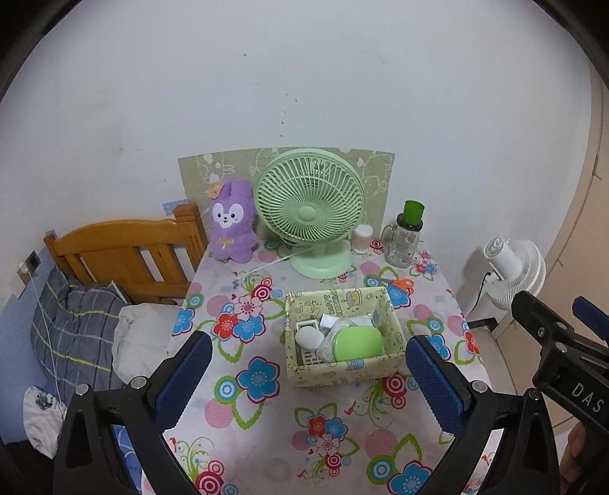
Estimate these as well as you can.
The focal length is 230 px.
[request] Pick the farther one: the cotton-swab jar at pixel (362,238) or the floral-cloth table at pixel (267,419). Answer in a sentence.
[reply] The cotton-swab jar is the farther one.
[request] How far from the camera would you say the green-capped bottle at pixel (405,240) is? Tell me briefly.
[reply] Depth: 0.569 m.
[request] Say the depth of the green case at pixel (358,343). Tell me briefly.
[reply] Roughly 0.379 m from the viewpoint.
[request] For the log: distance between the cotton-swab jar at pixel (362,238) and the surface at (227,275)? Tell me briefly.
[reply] Approximately 0.386 m.
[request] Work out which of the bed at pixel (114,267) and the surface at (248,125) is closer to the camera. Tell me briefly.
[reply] the surface at (248,125)
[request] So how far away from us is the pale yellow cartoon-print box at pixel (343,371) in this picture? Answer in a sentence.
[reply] It's about 0.333 m away.
